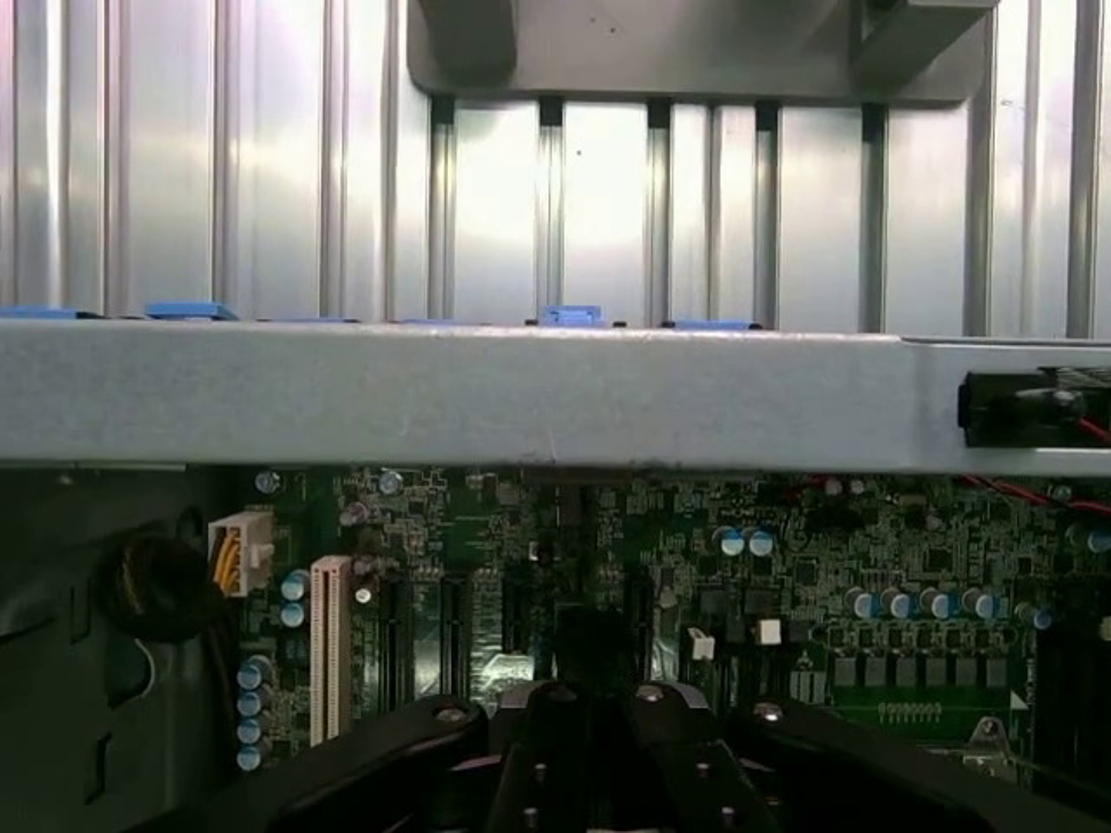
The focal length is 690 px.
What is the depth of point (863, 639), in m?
0.231
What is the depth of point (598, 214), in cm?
24.7
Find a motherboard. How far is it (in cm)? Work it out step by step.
Position in the image: (877, 599)
Edge pixels: (243, 618), (1048, 604)
Span in pixels = √((1048 − 243)² + (618 − 604)²) = 805 px
Actual span ≈ 27.4 cm
Depth = focal length × actual span / span in pixels = 690 × 27.4 / 805 = 23.5 cm
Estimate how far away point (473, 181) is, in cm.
24.6
